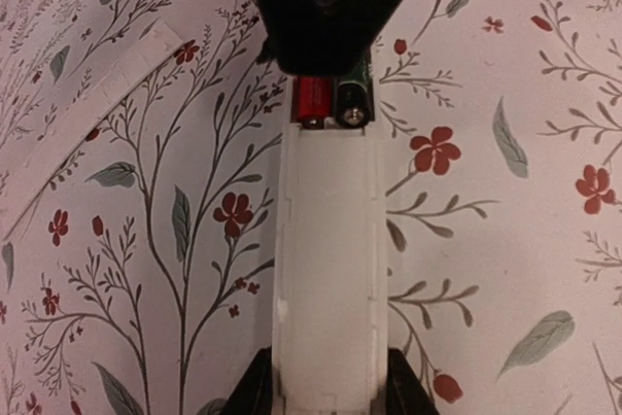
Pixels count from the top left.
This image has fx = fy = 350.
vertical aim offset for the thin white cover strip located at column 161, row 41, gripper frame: 8.7 centimetres up
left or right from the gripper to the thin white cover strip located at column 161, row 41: left
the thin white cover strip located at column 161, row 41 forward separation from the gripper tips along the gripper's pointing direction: 10.7 centimetres
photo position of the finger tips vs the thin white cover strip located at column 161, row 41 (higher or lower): lower
